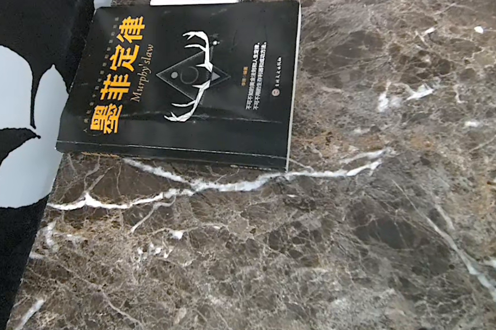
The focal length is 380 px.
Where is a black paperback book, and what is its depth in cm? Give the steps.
Pixel: (187, 74)
Endpoints: (172, 159), (185, 5)
Apparent span = sqrt((185 - 172)^2 + (159 - 5)^2) = 155 px
Physical span: about 14.4 cm
Depth = focal length * physical span / apparent span = 380 * 14.4 / 155 = 35.3 cm
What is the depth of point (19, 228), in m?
0.349
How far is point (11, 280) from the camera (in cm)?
34.0
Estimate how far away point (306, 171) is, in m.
0.293
